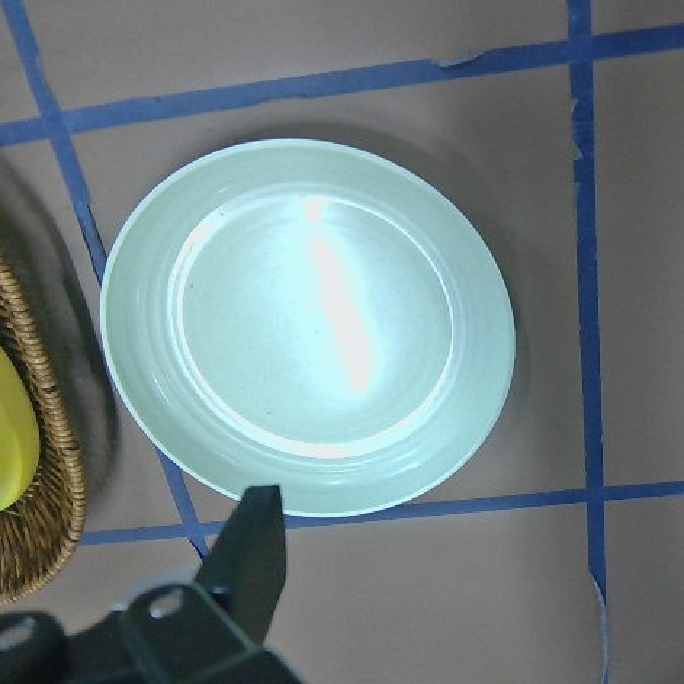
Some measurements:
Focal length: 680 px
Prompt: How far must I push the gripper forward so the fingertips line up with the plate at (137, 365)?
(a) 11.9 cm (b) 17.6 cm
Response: b

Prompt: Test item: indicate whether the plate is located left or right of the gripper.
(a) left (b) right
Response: a

